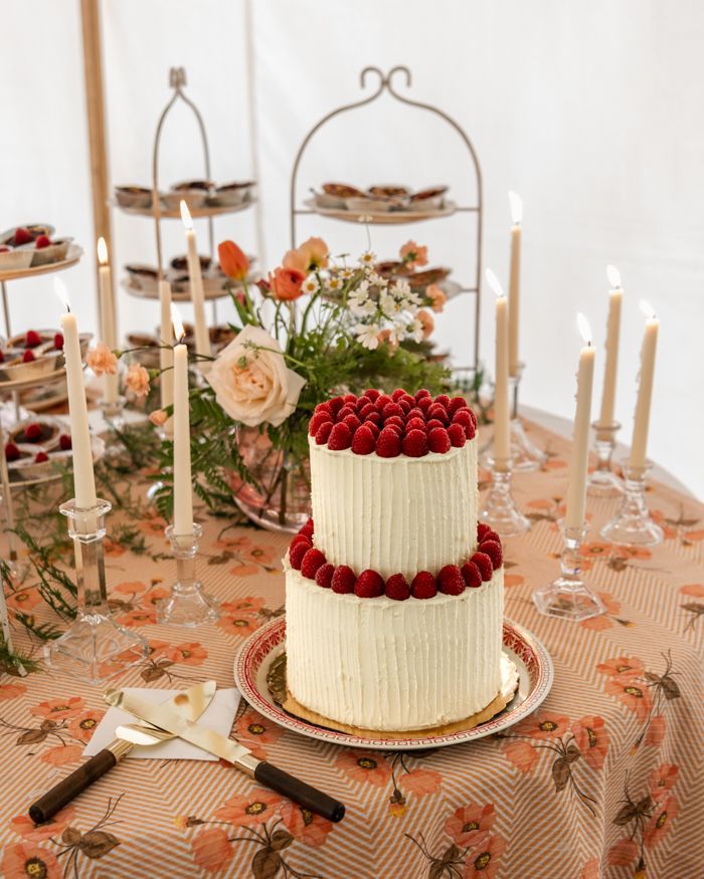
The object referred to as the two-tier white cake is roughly 0.27 meters long.
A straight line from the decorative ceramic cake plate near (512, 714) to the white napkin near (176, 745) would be 0.27 meters long.
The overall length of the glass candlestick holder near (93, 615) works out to 0.15 meters.
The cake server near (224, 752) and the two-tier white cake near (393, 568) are 0.20 meters apart.
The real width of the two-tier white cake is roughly 0.17 meters.
